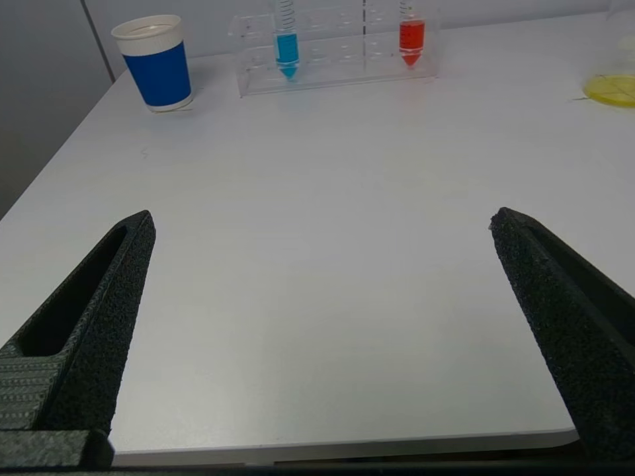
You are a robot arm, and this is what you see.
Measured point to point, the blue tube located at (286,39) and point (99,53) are 15 inches apart.
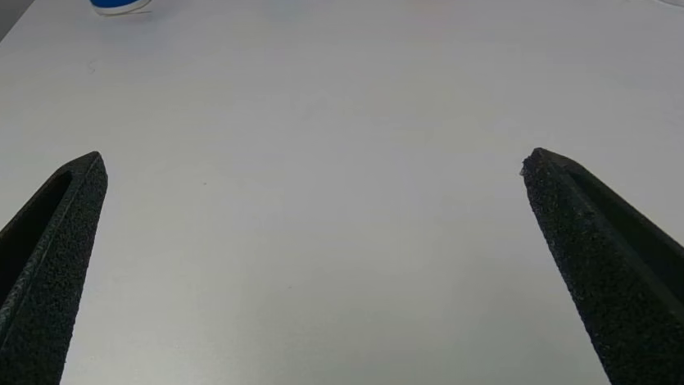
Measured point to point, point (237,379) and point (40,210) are 6 inches apart.
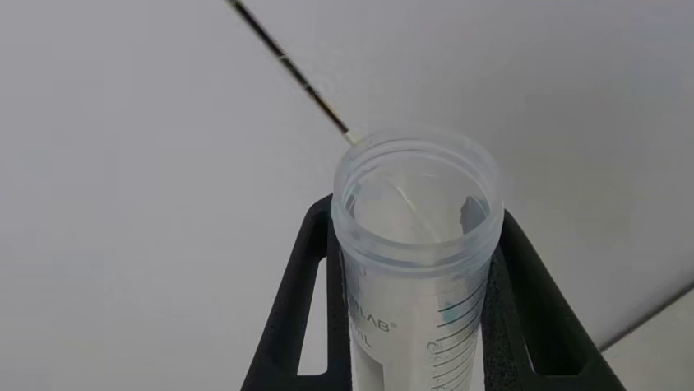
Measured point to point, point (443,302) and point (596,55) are 10 inches apart.
